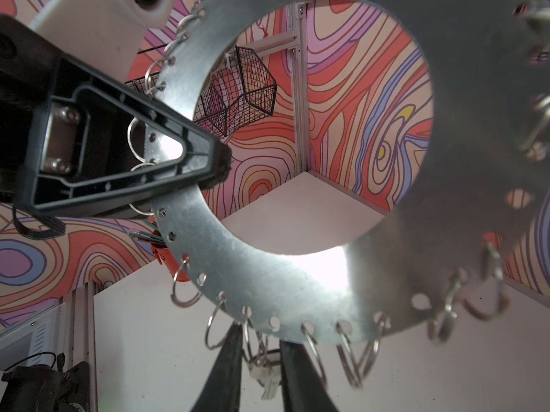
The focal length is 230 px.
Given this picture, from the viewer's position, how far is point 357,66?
562 mm

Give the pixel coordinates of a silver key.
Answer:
[267,378]

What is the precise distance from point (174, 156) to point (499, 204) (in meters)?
0.114

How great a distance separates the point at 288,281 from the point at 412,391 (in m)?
0.414

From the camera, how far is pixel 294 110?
29.26 inches

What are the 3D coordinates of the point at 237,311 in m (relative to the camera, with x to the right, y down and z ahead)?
(-0.015, 0.038, 0.087)

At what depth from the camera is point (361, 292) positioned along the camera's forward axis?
0.074m

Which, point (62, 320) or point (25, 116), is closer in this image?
point (25, 116)

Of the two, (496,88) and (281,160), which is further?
(281,160)

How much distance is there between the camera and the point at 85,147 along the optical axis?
99 mm

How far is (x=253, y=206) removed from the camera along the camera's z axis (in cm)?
71.8

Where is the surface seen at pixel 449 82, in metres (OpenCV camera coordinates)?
(0.050, -0.033, 0.071)

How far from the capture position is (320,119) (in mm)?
727

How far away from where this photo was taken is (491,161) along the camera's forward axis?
0.067 meters

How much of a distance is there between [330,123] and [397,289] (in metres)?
0.690

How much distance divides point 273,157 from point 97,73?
689 mm

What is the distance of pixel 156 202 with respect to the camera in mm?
104

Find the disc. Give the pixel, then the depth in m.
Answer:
(262,275), 0.085 m

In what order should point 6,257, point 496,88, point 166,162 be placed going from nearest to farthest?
point 496,88, point 166,162, point 6,257
